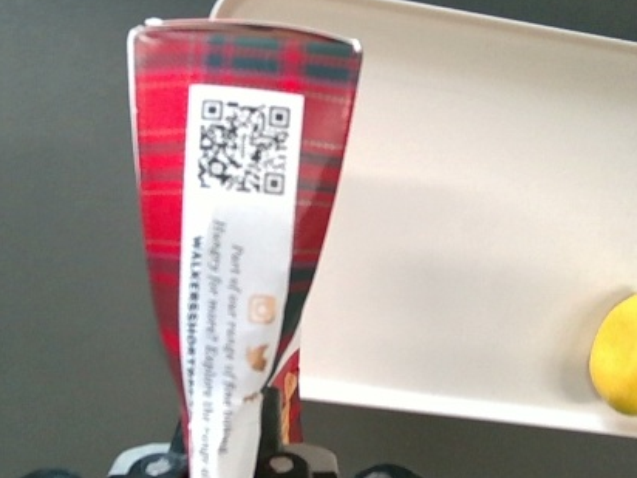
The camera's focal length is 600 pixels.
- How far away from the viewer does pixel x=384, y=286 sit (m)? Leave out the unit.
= 0.412
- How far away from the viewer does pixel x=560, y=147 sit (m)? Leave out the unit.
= 0.418
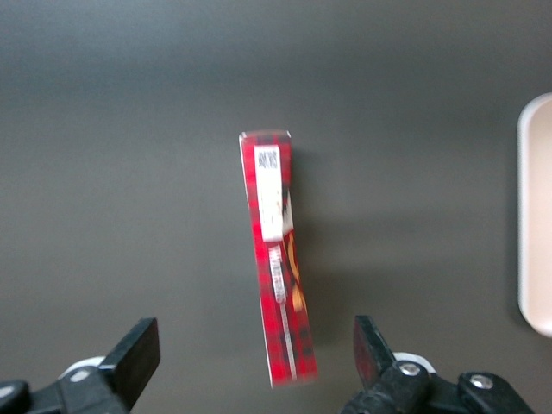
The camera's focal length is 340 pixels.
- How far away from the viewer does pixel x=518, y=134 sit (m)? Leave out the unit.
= 0.372
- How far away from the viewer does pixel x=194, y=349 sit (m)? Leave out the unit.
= 0.382
